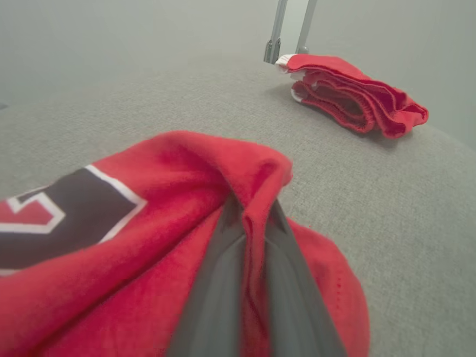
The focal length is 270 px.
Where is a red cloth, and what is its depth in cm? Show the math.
Pixel: (359, 100)
Edge pixels: (279, 59), (411, 129)
Apparent size = √((411 − 279)² + (129 − 59)²) = 149 px
Real size ≈ 16.2 cm
Depth = focal length × real size ÷ apparent size = 270 × 16.2 ÷ 149 = 29.4 cm
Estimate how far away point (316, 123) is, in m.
0.30
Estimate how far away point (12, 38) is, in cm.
42.5
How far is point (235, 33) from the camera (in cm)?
88.3
